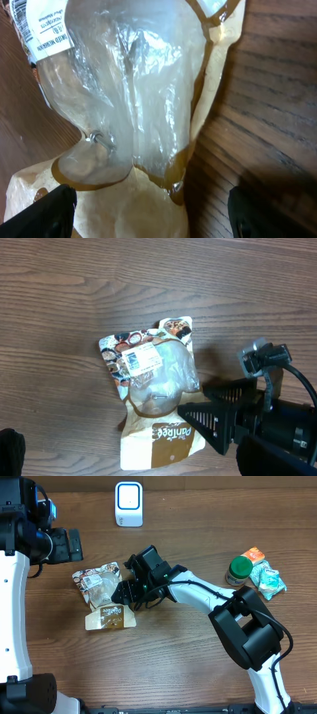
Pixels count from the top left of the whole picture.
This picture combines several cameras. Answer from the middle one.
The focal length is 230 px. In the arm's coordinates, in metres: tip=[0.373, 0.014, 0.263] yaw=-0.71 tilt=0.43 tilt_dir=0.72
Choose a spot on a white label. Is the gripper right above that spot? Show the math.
White label: pixel (141, 359)
Where the gripper would land: (117, 380)
Error right in the image ≈ 0.031 m
Error up in the image ≈ 0.031 m
Image right, in the arm's axes = (cos(yaw), sin(yaw)) = (cos(-0.71), sin(-0.71)) = (0.758, -0.652)
Image up, in the arm's axes = (-sin(yaw), cos(yaw)) = (0.652, 0.758)
Move = error right × image right + error up × image up = 0.031 × (0.758, -0.652) + 0.031 × (0.652, 0.758) = (0.044, 0.003) m
New position = tip + move = (0.373, 0.014) + (0.044, 0.003) = (0.417, 0.017) m
Distance to move = √(0.044² + 0.003²) = 0.044 m
Lined up (within 0.02 m)? 0.044 ≥ 0.02, so no
